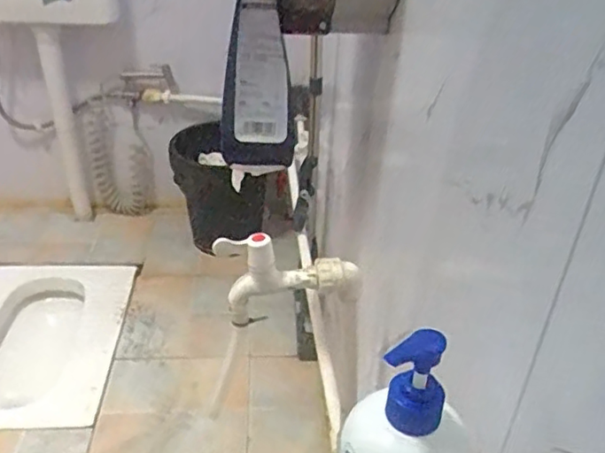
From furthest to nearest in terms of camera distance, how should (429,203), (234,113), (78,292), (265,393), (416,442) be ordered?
(78,292) → (265,393) → (429,203) → (234,113) → (416,442)

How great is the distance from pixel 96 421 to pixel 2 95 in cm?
90.1

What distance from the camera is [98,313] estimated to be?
4.862ft

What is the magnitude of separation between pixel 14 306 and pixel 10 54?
64.0 centimetres

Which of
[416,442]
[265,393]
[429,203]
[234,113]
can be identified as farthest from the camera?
[265,393]

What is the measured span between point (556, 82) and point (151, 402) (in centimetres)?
100.8

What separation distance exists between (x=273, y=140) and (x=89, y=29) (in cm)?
96.8

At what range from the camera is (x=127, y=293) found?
149.4 centimetres

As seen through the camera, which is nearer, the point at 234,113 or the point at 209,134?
the point at 234,113

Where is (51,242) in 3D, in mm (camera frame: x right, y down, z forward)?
(-671, 44, 1634)

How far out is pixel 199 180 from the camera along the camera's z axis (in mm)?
1637

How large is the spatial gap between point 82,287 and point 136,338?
0.817ft

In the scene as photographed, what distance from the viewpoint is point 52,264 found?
1596 mm

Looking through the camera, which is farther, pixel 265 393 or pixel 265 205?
pixel 265 205

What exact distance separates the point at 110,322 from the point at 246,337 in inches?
12.98

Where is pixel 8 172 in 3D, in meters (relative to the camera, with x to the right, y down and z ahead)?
(-0.810, -0.150, 1.680)

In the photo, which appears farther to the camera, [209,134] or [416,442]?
[209,134]

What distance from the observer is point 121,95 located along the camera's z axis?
161.1 cm

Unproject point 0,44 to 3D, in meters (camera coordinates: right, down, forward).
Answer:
(-0.756, -0.455, 1.527)

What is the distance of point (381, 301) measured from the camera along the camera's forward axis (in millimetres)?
736

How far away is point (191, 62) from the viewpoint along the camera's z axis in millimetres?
1524

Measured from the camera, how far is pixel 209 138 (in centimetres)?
158.4

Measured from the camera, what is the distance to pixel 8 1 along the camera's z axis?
145.7 cm
